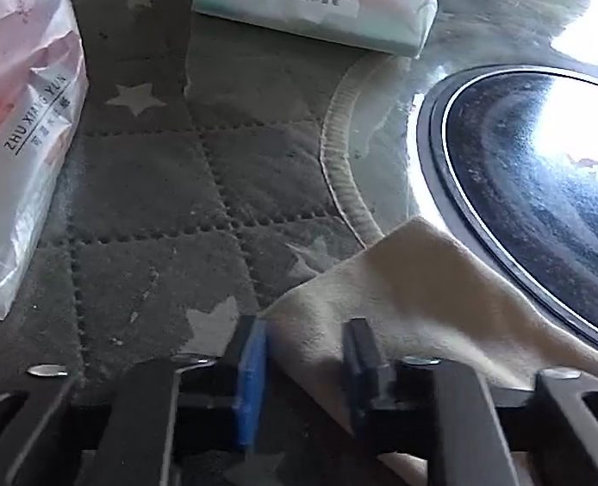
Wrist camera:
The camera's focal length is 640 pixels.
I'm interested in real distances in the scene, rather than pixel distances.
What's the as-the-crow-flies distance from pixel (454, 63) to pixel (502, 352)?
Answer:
21.3 cm
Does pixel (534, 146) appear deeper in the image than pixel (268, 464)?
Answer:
Yes
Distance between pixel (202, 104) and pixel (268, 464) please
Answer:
15.9 cm
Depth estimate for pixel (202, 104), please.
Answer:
26.2 cm
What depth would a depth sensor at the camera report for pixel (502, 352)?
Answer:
17.7 cm
